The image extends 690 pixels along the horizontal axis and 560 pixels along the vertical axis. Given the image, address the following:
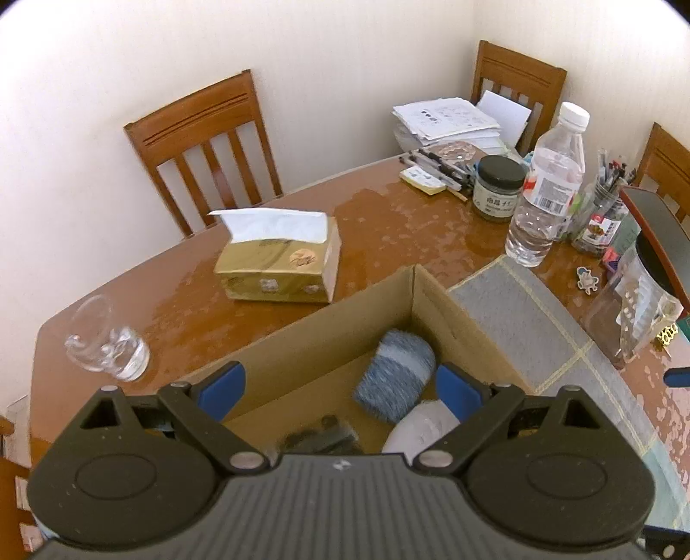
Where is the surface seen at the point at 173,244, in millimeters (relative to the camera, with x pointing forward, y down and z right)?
(1014, -162, -593)

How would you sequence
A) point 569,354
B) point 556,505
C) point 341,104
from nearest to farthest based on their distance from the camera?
point 556,505 → point 569,354 → point 341,104

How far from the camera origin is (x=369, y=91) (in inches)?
37.47

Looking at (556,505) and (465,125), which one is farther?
(465,125)

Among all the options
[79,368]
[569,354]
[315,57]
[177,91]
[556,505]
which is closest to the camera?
[556,505]

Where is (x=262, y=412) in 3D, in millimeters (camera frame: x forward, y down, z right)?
(301, 123, -80)

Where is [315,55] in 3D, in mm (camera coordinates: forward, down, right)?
(785, -712, -79)

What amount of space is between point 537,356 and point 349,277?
24.4 cm

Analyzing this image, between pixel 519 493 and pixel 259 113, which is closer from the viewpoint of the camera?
pixel 519 493

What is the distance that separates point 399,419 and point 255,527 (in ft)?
0.809

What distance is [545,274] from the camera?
36.8cm

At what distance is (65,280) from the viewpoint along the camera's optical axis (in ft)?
2.787

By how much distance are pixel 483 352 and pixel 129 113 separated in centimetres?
97.5

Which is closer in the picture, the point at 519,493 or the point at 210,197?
the point at 519,493

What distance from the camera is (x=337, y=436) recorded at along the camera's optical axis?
0.242 m

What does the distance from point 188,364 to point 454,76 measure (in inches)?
52.09

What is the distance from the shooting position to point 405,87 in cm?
98.9

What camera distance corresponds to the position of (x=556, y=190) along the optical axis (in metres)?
0.270

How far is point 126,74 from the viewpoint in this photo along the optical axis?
0.562m

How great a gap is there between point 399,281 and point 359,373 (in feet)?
0.363

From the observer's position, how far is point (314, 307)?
0.379m

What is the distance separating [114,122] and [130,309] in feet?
2.071

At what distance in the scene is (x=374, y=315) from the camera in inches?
11.11
